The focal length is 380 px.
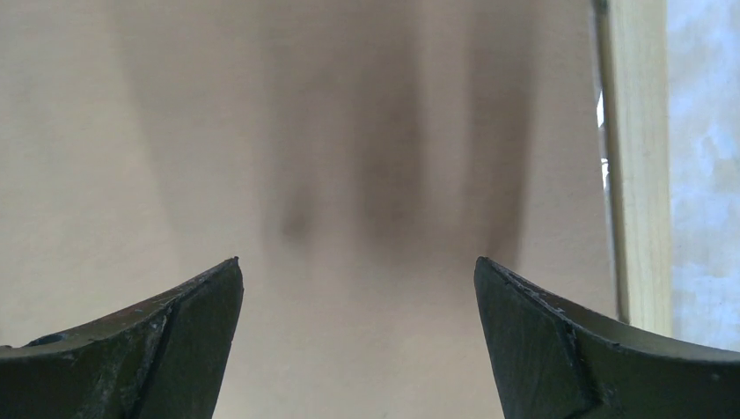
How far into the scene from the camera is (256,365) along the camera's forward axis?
8.16 inches

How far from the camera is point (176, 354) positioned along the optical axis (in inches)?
3.65

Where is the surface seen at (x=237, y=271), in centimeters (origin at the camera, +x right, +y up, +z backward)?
(-4.8, -2.2, -13.6)

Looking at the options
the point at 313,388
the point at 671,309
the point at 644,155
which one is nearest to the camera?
the point at 644,155

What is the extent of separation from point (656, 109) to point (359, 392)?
0.607 feet

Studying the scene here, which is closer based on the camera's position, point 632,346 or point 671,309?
point 632,346

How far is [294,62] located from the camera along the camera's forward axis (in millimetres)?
144

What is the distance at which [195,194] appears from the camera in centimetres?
17.1

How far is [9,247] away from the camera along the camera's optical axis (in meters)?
0.207

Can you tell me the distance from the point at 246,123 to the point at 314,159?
31 millimetres

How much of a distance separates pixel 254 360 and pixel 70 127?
0.473ft

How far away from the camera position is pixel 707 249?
152 millimetres

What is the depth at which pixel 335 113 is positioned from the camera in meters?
0.149

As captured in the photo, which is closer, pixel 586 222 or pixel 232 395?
pixel 586 222

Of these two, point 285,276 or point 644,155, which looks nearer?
point 644,155

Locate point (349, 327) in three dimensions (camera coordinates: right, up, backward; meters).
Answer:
(-0.010, -0.058, -0.186)

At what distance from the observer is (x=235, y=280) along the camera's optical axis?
0.135 metres

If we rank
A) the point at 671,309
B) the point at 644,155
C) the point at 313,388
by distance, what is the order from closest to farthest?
the point at 644,155 → the point at 671,309 → the point at 313,388

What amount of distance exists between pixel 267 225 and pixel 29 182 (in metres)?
0.127

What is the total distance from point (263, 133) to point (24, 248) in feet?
0.535

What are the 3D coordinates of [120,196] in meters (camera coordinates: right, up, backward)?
(-0.118, 0.006, -0.178)

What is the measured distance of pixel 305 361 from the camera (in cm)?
19.9

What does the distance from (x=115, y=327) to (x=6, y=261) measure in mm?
201
